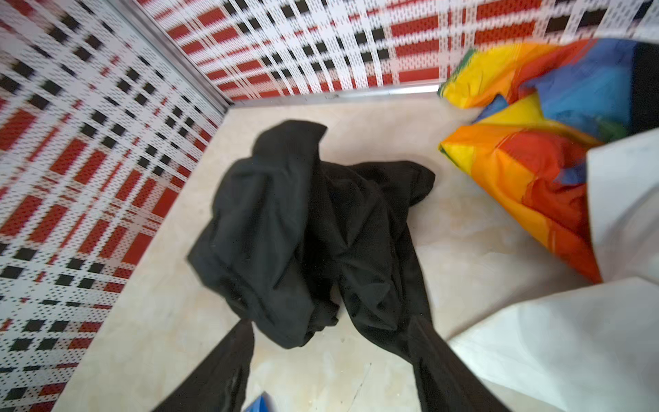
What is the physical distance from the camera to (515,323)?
193 mm

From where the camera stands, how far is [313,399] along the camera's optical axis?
0.251m

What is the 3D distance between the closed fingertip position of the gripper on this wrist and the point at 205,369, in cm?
4.5

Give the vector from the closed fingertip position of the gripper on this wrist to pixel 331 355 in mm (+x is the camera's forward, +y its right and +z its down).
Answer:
(167, -2, 114)

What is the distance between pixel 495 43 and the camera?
327mm

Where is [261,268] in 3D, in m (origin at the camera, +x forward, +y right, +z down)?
(0.183, -0.057, 0.050)

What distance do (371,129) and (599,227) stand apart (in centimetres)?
27.8

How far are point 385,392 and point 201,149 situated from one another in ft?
2.203

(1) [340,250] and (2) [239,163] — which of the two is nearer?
(2) [239,163]

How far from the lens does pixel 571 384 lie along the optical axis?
15.7 centimetres

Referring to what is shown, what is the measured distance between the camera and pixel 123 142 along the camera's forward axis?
1.642 ft

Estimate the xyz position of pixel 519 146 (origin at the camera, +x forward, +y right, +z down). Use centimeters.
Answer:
(20.8, 16.7, -4.6)

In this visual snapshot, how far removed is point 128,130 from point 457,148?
0.643m

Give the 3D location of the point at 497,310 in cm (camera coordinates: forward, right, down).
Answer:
(21.9, 15.6, 9.7)

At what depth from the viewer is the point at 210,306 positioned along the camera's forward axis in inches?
14.17

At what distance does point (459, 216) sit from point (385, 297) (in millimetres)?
130

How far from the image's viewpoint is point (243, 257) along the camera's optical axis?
0.179m

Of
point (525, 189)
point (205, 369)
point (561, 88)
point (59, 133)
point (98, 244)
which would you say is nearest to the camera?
point (205, 369)

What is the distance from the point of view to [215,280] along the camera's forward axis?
0.184 metres

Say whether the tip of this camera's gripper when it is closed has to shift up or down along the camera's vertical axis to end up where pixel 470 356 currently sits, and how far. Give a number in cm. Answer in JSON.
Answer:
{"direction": "down", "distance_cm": 8.0}

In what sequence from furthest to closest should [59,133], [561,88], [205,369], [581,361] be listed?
[59,133] → [561,88] → [581,361] → [205,369]

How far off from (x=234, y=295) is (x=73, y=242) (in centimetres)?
50.3

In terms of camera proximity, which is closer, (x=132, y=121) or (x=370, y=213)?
(x=370, y=213)

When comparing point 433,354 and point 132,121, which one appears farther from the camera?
point 132,121

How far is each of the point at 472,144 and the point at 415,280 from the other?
0.144 metres

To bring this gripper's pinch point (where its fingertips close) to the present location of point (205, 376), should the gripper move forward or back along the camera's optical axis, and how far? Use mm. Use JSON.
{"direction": "back", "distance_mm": 28}

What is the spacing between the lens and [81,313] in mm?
477
